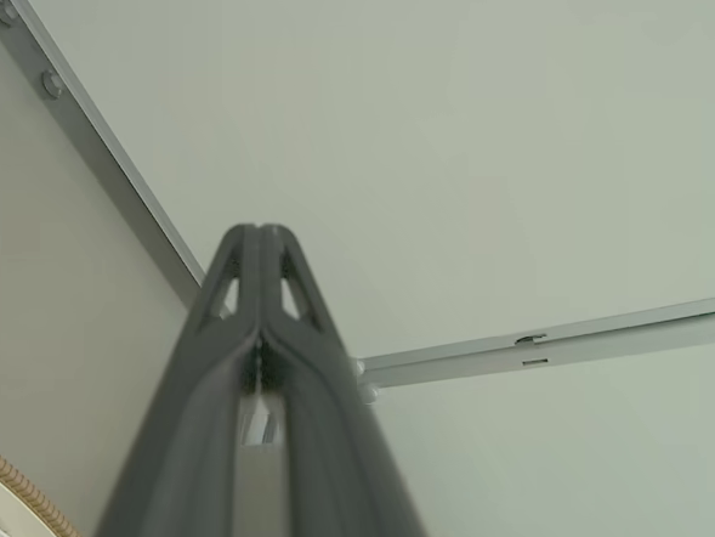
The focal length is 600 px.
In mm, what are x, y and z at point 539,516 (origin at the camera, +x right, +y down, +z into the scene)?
(315, 438, 1172)

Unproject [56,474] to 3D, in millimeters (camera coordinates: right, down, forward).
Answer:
(-304, 212, 577)

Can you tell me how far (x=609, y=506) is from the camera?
113.1cm

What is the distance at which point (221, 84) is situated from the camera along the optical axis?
0.627 metres

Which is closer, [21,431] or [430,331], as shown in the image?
[21,431]

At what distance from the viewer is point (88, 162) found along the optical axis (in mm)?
723

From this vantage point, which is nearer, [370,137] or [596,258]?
[370,137]

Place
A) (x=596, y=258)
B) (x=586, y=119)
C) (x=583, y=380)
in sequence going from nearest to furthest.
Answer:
(x=586, y=119) < (x=596, y=258) < (x=583, y=380)

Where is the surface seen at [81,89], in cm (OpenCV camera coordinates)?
(-31.4, -20.6, 62.5)

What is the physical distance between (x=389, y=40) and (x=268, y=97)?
0.462 feet

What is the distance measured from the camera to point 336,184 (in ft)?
2.347

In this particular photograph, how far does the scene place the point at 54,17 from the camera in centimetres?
56.9

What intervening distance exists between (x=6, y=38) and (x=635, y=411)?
997 mm

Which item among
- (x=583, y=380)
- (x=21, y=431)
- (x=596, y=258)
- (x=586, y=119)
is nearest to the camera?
(x=21, y=431)

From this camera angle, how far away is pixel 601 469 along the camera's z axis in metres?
1.066

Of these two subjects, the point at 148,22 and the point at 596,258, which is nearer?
the point at 148,22

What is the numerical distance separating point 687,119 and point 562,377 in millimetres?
412

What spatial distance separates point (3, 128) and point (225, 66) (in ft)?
0.849

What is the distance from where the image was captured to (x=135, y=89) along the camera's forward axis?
0.627 metres

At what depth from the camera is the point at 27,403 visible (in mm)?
556

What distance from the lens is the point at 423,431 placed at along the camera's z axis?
1.034 meters

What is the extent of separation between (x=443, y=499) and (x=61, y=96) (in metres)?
0.945

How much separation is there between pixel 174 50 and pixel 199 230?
248 mm
